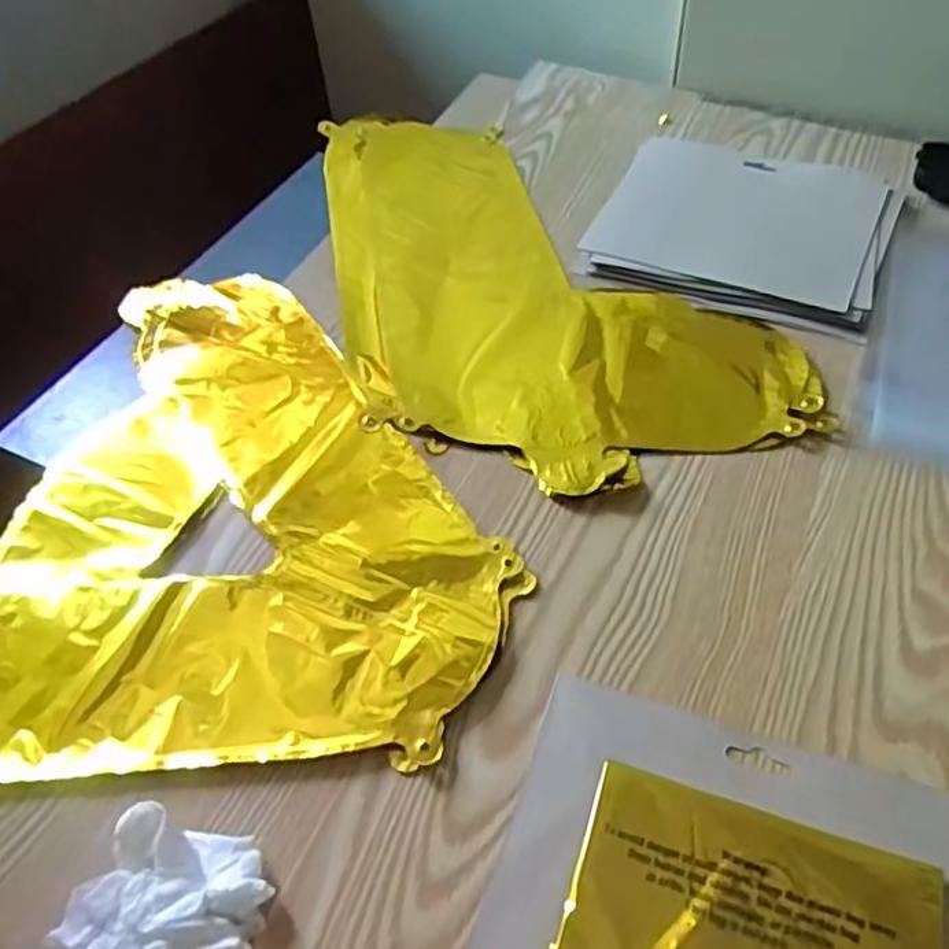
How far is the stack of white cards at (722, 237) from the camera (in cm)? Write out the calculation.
Endpoints: (604, 203), (883, 260)
True span ≈ 21.5 cm
Span in pixels = sqrt((883 - 604)^2 + (260 - 203)^2) = 285 px
Focal length ≈ 800 px
Distance = focal length * true span / span in pixels = 800 * 21.5 / 285 = 60.4 cm
